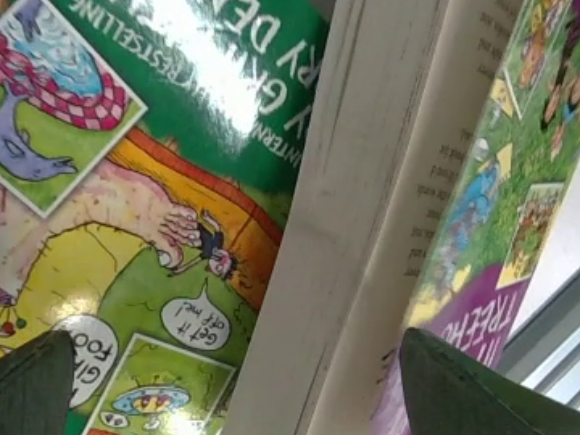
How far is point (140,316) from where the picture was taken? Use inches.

I'd estimate 7 in.

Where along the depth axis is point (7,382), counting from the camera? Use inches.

It's about 4 in away.

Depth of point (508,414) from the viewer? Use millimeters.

Its depth is about 92 mm.

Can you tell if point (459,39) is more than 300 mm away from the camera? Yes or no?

no

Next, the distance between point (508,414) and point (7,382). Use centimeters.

~8 cm

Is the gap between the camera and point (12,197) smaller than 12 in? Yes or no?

yes

